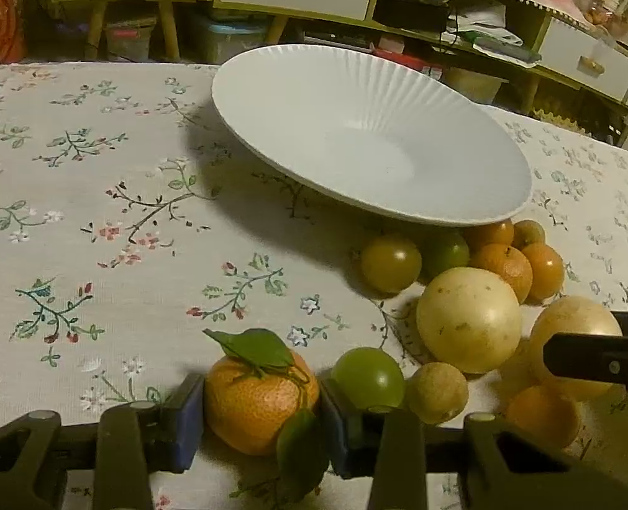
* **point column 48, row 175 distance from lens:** 22.6 cm
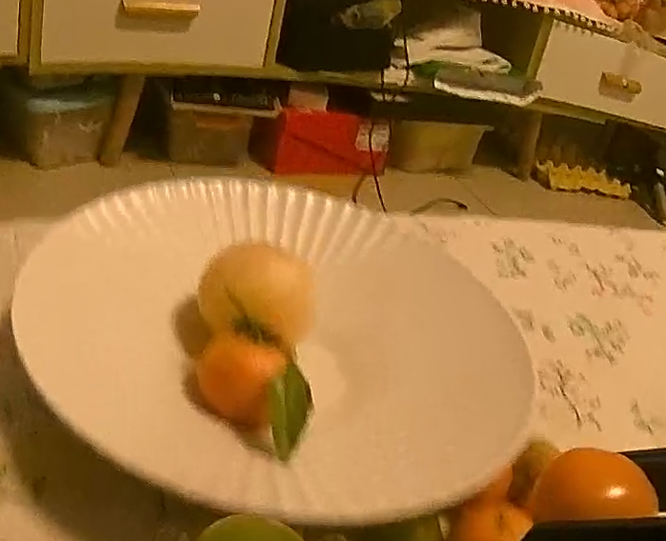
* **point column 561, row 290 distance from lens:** 44.1 cm
